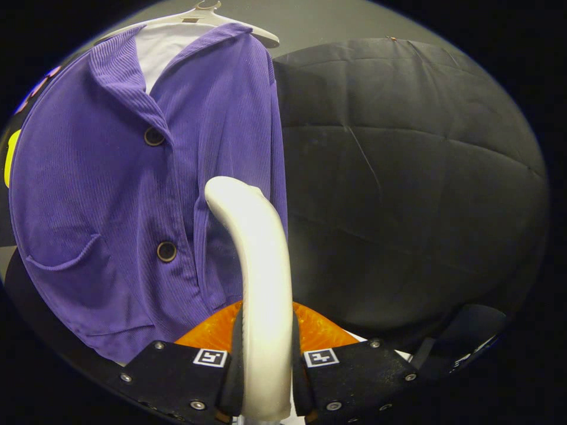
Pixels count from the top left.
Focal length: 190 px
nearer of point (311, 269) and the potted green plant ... not visible
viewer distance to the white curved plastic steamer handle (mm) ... 117
